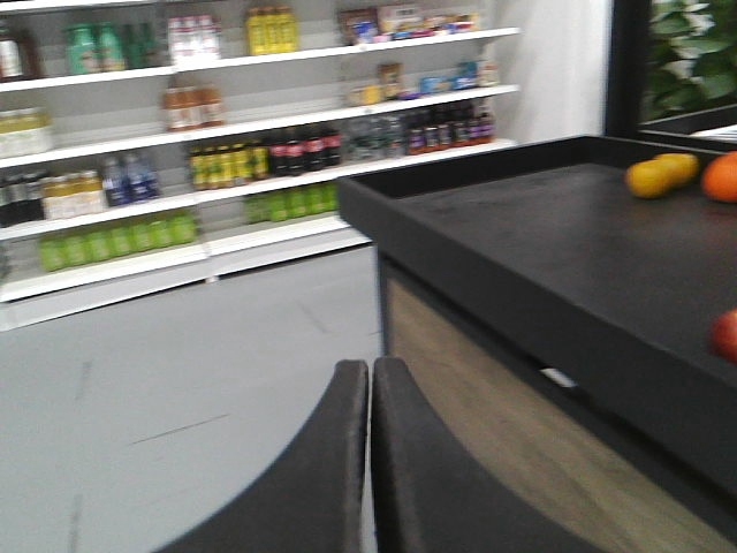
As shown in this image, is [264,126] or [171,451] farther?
[264,126]

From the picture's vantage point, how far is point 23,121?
243.7cm

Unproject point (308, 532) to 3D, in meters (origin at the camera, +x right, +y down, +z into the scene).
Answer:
(-0.006, 0.029, 0.061)

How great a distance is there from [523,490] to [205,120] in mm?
2404

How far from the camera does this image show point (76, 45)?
2434mm

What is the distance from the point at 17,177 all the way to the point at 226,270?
1002 millimetres

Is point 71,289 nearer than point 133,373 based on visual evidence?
No

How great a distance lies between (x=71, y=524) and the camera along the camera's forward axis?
1.44 m

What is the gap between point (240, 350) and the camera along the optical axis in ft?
7.07

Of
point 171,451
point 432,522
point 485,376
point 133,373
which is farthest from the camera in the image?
point 133,373

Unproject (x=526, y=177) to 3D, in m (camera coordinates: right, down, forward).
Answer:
(0.402, -0.205, 1.426)

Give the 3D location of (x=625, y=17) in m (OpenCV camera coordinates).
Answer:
(0.629, -0.587, 1.390)

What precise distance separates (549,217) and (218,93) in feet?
7.07

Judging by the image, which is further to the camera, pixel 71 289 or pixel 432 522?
pixel 71 289

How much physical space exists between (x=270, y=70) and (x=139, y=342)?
1570 mm

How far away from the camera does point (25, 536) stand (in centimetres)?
141.3

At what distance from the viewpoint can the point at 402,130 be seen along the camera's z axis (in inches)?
123.27

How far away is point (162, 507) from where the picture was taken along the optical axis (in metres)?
1.48

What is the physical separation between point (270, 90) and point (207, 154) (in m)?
0.53

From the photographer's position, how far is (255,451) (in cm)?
159.8

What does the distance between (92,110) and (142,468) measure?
1.88 metres

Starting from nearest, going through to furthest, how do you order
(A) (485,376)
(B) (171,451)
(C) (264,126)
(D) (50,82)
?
(A) (485,376) → (B) (171,451) → (D) (50,82) → (C) (264,126)

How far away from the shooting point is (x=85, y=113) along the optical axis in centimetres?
276.6
